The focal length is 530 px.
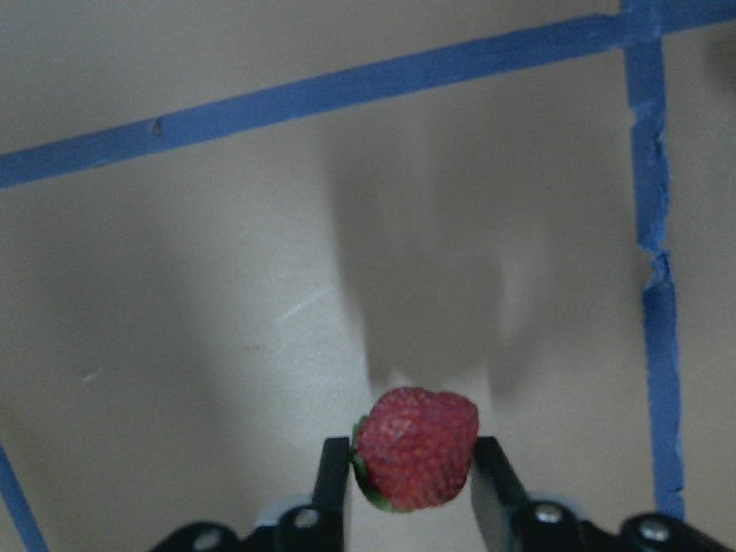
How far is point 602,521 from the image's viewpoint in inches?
7.12

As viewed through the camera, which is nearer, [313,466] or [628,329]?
[628,329]

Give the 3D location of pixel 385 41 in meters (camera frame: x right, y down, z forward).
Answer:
(0.004, -0.065, 0.147)

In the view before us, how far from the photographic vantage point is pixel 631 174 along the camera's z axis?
151 mm

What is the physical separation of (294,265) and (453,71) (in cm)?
7.3

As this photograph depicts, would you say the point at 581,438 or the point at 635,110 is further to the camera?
the point at 581,438

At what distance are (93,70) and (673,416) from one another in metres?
0.206

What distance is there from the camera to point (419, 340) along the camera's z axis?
16.9 centimetres

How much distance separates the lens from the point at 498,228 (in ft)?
0.518

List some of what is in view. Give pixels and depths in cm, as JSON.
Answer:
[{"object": "green cap", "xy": [370, 489], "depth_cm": 14.5}]

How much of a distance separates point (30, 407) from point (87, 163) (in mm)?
92

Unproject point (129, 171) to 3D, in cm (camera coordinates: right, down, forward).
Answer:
(-7.4, -3.3, 16.4)

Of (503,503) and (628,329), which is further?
(628,329)

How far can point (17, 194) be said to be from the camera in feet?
0.555

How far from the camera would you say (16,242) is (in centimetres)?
17.4

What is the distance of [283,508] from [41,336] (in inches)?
4.00

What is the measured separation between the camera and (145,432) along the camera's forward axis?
18.8 cm

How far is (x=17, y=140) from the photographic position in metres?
0.164
